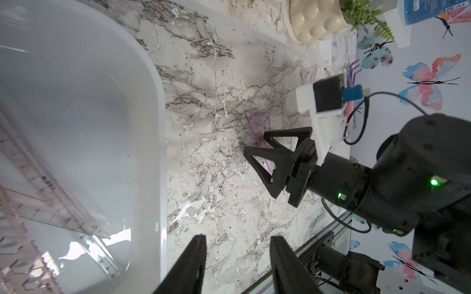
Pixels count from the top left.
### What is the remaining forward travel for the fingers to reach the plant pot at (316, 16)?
About 283 millimeters.

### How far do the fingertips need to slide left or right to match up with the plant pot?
134 millimeters right, approximately.

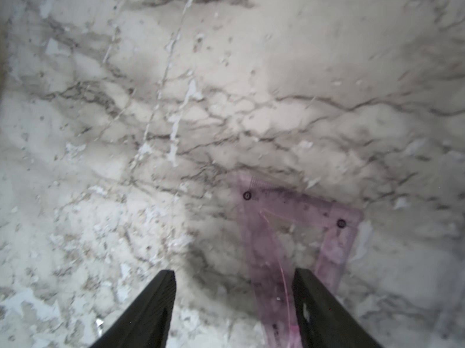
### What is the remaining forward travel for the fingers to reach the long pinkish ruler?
About 22 millimeters.

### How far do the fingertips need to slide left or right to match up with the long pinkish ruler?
17 millimeters right, approximately.

